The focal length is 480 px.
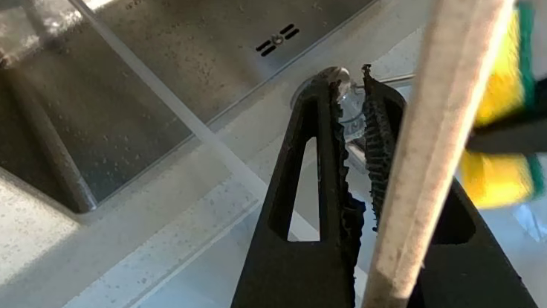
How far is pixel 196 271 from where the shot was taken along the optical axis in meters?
0.516

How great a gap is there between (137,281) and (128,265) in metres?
0.019

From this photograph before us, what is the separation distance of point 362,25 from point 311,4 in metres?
0.060

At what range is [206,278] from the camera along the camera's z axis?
51.3cm

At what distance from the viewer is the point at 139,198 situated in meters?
0.461

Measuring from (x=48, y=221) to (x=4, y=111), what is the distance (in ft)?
0.414

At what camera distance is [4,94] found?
1.550 ft

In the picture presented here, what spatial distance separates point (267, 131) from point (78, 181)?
191 millimetres

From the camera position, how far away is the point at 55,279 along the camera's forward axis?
1.515 feet

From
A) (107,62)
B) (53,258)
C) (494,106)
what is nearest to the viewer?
(494,106)

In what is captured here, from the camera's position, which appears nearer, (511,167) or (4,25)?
(511,167)

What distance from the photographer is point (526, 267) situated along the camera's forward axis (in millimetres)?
475

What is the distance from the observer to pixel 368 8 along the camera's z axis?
0.500 meters

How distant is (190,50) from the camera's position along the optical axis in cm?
50.1

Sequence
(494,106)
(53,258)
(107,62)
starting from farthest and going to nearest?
(107,62) → (53,258) → (494,106)

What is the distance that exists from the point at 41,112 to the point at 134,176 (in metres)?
0.120

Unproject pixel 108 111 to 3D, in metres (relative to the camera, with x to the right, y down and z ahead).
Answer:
(-0.163, -0.043, 0.486)

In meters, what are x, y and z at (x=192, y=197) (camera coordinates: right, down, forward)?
(-0.086, 0.045, 0.526)

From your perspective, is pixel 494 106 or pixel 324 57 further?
pixel 324 57

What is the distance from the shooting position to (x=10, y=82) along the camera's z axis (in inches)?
19.32

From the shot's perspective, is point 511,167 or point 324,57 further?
point 324,57

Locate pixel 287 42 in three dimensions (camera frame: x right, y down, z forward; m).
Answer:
(0.015, -0.118, 0.494)

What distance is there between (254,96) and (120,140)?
137mm
